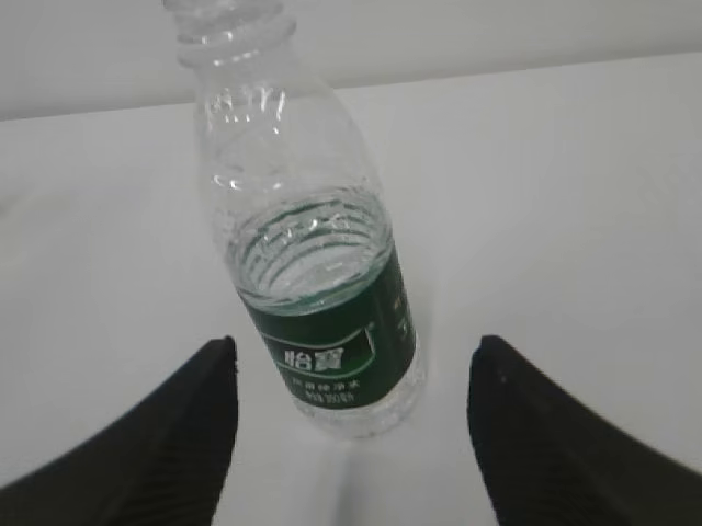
distance, fingertips to the bottle ... 7 centimetres
